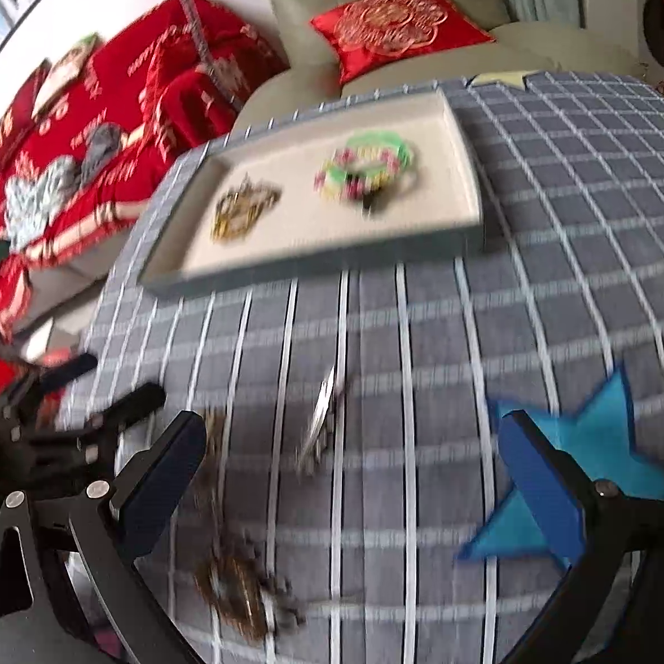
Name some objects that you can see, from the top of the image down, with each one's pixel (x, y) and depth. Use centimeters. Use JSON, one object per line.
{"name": "green bracelet", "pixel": [369, 162], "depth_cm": 26.9}
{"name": "gold bracelet", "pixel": [238, 210], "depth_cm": 31.2}
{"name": "white shallow box", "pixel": [437, 214], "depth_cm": 24.5}
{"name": "silver hair clip", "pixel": [319, 431], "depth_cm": 18.9}

